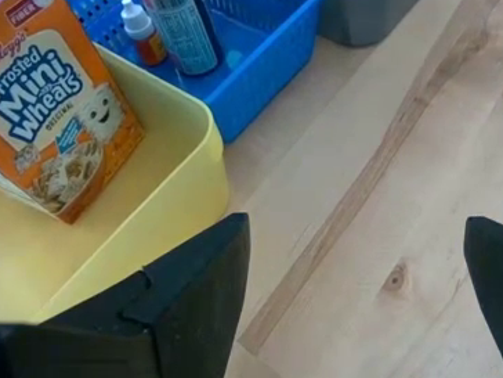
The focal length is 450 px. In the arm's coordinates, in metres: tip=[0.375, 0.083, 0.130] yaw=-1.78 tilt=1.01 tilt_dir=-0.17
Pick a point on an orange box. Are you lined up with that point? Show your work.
Orange box: at (29, 103)
Where the gripper would land, going straight down: (354, 357)
Error right in the image: about -0.145 m
Error up in the image: about 0.091 m
Image right, in the arm's axes = (cos(yaw), sin(yaw)) = (cos(-1.78), sin(-1.78)) = (-0.208, -0.978)
Image up, in the arm's axes = (-sin(yaw), cos(yaw)) = (0.978, -0.208)
Move = error right * image right + error up * image up = -0.145 * (-0.208, -0.978) + 0.091 * (0.978, -0.208) = (0.119, 0.123) m
Target = tip + move = (0.375, 0.083) + (0.119, 0.123) = (0.494, 0.206) m
Length of the move = sqrt(0.119^2 + 0.123^2) = 0.171 m
Lined up (within 0.02 m)? 0.171 >= 0.02, so no
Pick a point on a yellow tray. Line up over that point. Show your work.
Yellow tray: at (51, 247)
Where the gripper would land, going straight down: (354, 357)
Error right in the image: about -0.167 m
Error up in the image: about 0.060 m
Image right, in the arm's axes = (cos(yaw), sin(yaw)) = (cos(-1.78), sin(-1.78)) = (-0.208, -0.978)
Image up, in the arm's axes = (-sin(yaw), cos(yaw)) = (0.978, -0.208)
Move = error right * image right + error up * image up = -0.167 * (-0.208, -0.978) + 0.060 * (0.978, -0.208) = (0.093, 0.151) m
Target = tip + move = (0.375, 0.083) + (0.093, 0.151) = (0.468, 0.234) m
Length of the move = sqrt(0.093^2 + 0.151^2) = 0.177 m
Lined up to begin with (within 0.02 m)? 0.177 >= 0.02, so no
